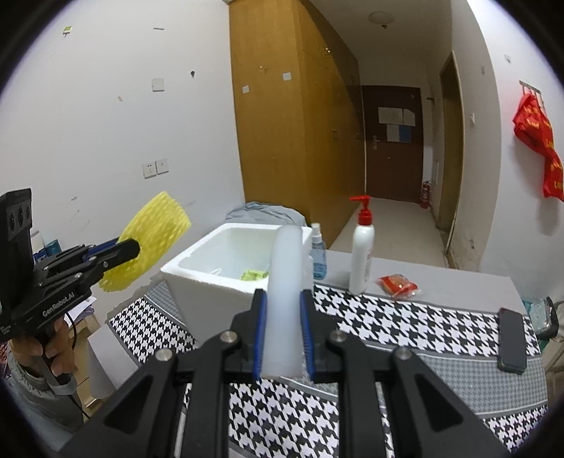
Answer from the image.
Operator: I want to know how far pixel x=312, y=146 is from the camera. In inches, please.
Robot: 57.6 inches
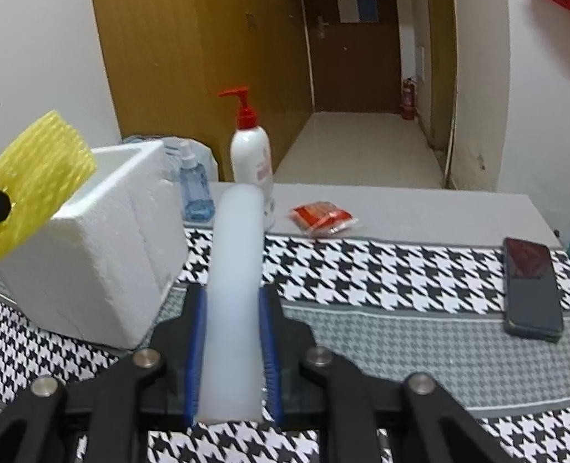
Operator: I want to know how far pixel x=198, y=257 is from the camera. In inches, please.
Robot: 17.6 inches
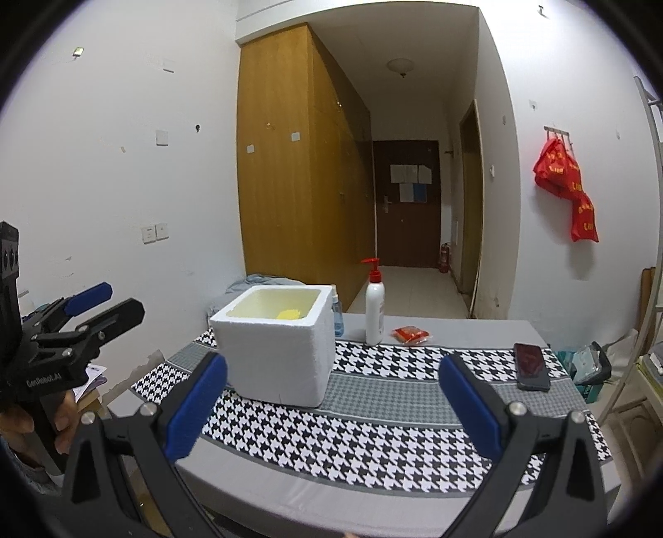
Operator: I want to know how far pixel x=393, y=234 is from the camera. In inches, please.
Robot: 156.9 inches
